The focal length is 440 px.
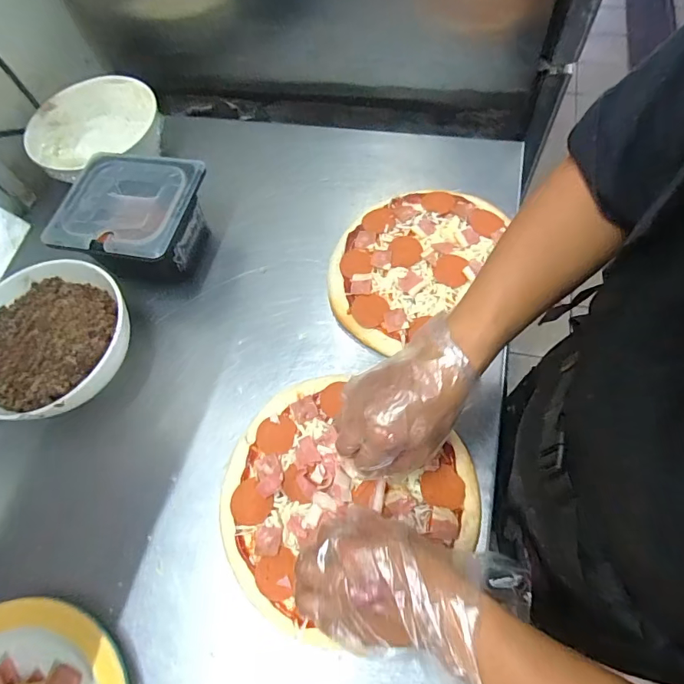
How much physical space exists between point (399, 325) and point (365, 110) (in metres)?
0.431

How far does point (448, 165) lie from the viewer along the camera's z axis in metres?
0.681

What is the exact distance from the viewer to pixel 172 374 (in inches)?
22.40

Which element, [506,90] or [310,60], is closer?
[506,90]

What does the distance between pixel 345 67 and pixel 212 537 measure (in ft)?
2.502

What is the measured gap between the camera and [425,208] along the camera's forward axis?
59.5 cm

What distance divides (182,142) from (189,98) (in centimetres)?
15.7

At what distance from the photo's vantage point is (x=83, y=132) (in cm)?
63.5

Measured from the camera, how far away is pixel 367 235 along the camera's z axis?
0.595 m

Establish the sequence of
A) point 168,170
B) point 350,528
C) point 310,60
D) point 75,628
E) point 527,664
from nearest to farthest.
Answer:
point 527,664 < point 350,528 < point 75,628 < point 168,170 < point 310,60

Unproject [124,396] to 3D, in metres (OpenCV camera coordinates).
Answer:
(-0.286, 0.072, 0.578)

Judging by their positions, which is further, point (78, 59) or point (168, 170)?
point (78, 59)

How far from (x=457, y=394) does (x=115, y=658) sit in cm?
41.7

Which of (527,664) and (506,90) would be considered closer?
(527,664)

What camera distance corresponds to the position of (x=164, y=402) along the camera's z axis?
1.816ft

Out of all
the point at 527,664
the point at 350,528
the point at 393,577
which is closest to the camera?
the point at 527,664

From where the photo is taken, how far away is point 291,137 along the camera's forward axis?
72.2 cm

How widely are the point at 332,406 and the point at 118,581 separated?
29.6cm

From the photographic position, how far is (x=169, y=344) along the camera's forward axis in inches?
23.23

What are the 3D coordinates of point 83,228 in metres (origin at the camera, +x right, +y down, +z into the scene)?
(-0.329, -0.145, 0.561)

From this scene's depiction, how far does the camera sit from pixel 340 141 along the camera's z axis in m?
0.714

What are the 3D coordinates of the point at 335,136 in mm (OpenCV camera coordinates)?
(-11, -338, 721)

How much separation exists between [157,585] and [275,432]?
19.3 cm
